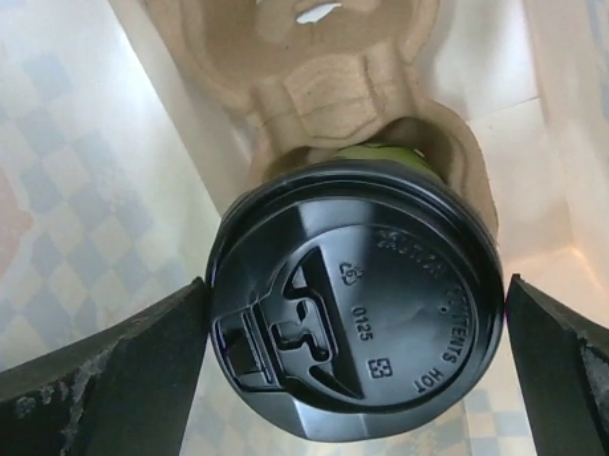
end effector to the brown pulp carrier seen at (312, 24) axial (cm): 11.6
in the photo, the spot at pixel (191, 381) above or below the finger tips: below
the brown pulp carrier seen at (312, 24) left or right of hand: left
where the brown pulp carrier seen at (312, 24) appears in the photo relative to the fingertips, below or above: above
